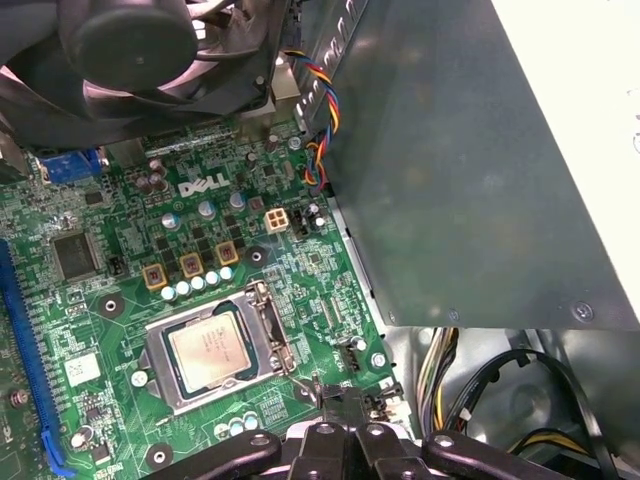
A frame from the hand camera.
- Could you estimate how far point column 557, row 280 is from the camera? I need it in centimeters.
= 10.8
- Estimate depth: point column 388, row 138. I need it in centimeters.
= 16.6
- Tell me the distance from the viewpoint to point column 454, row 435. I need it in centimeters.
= 10.3
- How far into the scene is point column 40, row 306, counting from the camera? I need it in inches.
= 7.3
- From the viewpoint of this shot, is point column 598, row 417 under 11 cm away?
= No.
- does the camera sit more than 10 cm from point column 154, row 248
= Yes.
